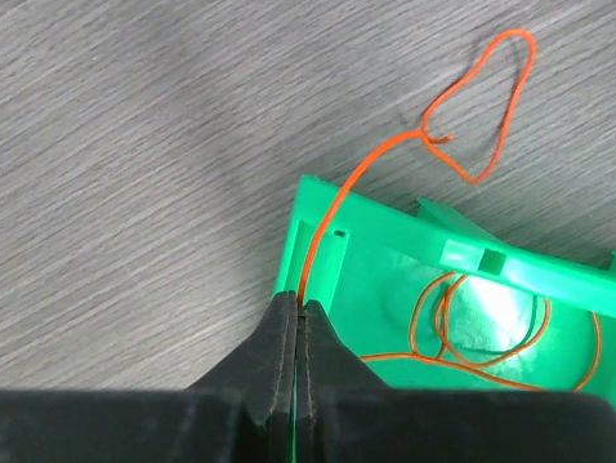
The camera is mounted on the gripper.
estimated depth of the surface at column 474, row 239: 14.2 centimeters
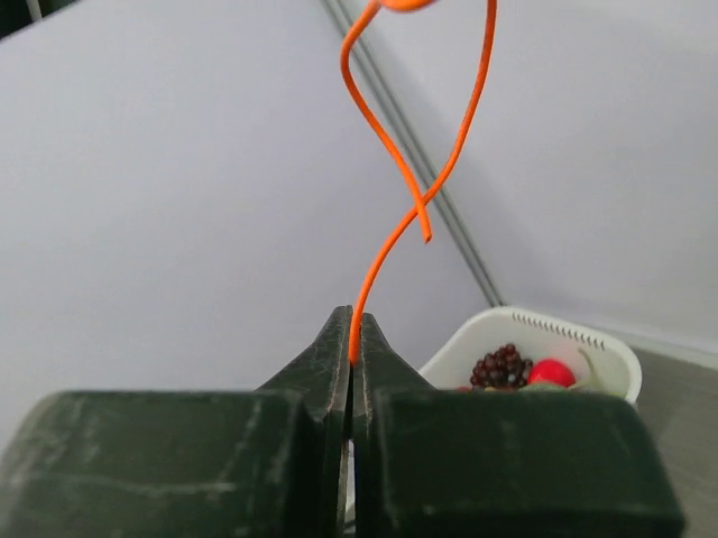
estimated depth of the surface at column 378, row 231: 90.6 centimeters
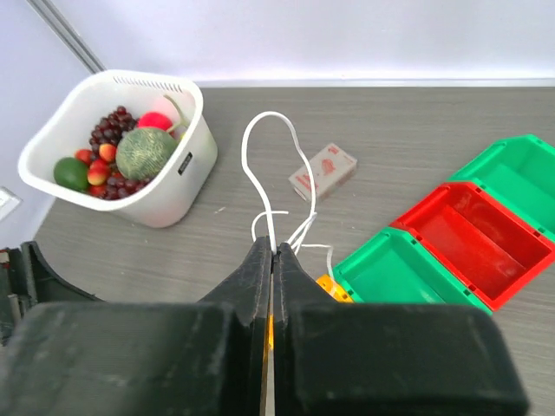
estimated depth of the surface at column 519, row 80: 64.3 centimeters
